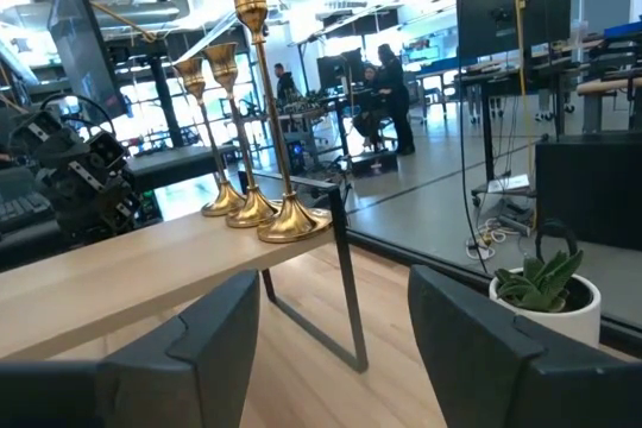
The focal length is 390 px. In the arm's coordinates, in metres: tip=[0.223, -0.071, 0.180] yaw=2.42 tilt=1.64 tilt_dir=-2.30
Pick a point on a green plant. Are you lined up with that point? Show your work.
Green plant: at (533, 290)
Spot straight below the gripper: below the image
Gap right in the image ~ 0.147 m
Gap up in the image ~ 0.166 m
Image right, in the arm's axes = (cos(yaw), sin(yaw)) = (cos(2.42), sin(2.42)) = (-0.751, 0.661)
Image up, in the arm's axes = (-sin(yaw), cos(yaw)) = (-0.661, -0.751)
Move = gap right * image right + gap up * image up = 0.147 * (-0.751, 0.661) + 0.166 * (-0.661, -0.751) = (-0.220, -0.027) m
New position = tip + move = (0.223, -0.071) + (-0.220, -0.027) = (0.003, -0.098) m
Distance to move = sqrt((-0.220)**2 + (-0.027)**2) = 0.222 m
Lined up (within 0.02 m)? 0.222 >= 0.02, so no
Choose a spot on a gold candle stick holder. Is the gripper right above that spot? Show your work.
Gold candle stick holder: at (297, 224)
Spot straight below the gripper: below the image
Gap right in the image ~ -0.022 m
Gap up in the image ~ 0.193 m
Image right, in the arm's axes = (cos(yaw), sin(yaw)) = (cos(2.42), sin(2.42)) = (-0.751, 0.661)
Image up, in the arm's axes = (-sin(yaw), cos(yaw)) = (-0.661, -0.751)
Move = gap right * image right + gap up * image up = -0.022 * (-0.751, 0.661) + 0.193 * (-0.661, -0.751) = (-0.111, -0.159) m
New position = tip + move = (0.223, -0.071) + (-0.111, -0.159) = (0.112, -0.230) m
Distance to move = sqrt((-0.111)**2 + (-0.159)**2) = 0.194 m
Lined up (within 0.02 m)? 0.194 >= 0.02, so no
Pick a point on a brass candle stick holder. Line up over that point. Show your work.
Brass candle stick holder: at (258, 212)
Spot straight below the gripper: below the image
Gap right in the image ~ -0.061 m
Gap up in the image ~ 0.248 m
Image right, in the arm's axes = (cos(yaw), sin(yaw)) = (cos(2.42), sin(2.42)) = (-0.751, 0.661)
Image up, in the arm's axes = (-sin(yaw), cos(yaw)) = (-0.661, -0.751)
Move = gap right * image right + gap up * image up = -0.061 * (-0.751, 0.661) + 0.248 * (-0.661, -0.751) = (-0.118, -0.227) m
New position = tip + move = (0.223, -0.071) + (-0.118, -0.227) = (0.105, -0.298) m
Distance to move = sqrt((-0.118)**2 + (-0.227)**2) = 0.256 m
Lined up to begin with (within 0.02 m)? 0.256 >= 0.02, so no
